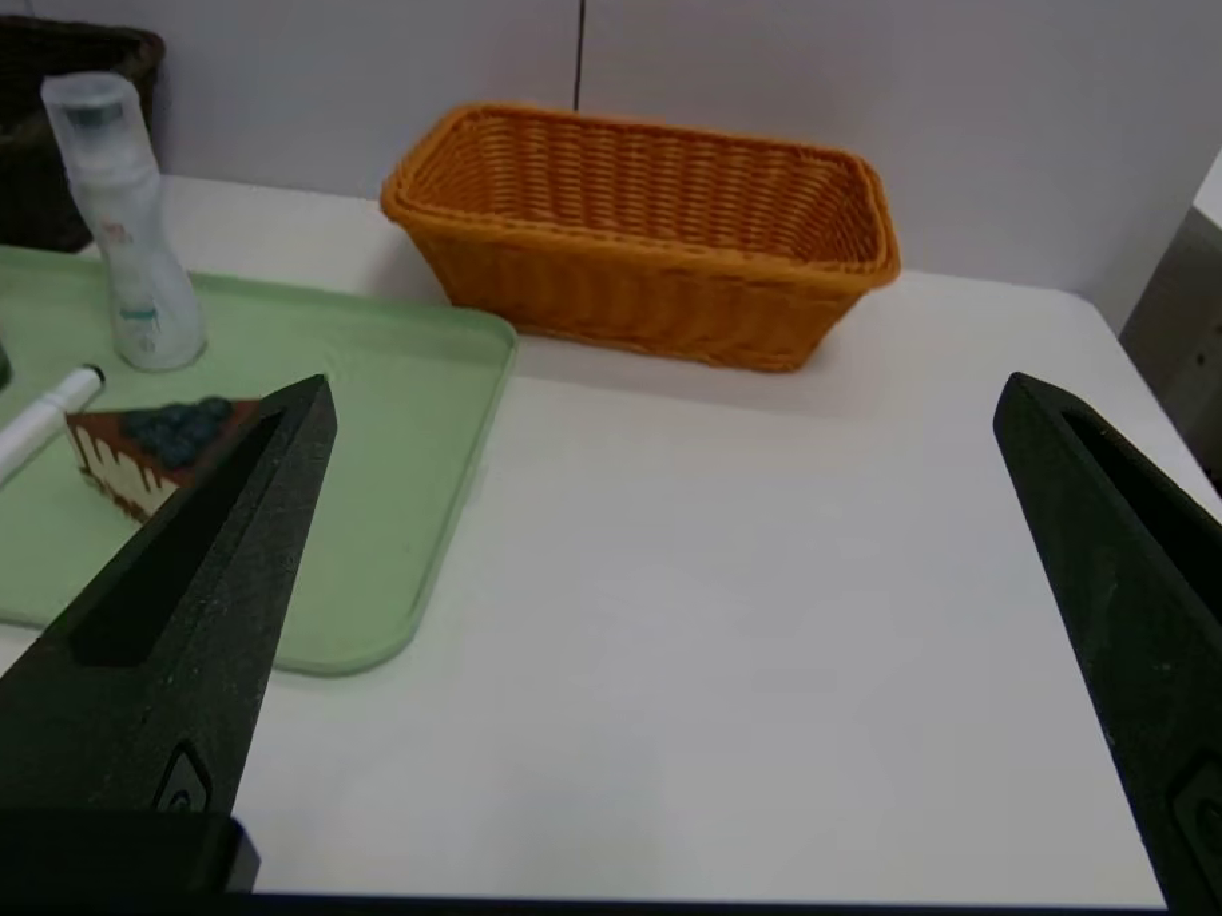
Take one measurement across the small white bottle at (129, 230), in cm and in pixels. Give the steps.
True size ~ 15.3 cm
Opposite edges: (83, 72), (170, 369)
Size in the image = sqrt((170 - 83)**2 + (369 - 72)**2) = 309 px
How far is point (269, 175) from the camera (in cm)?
68.3
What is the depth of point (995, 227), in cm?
63.0
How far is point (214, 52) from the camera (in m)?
0.62
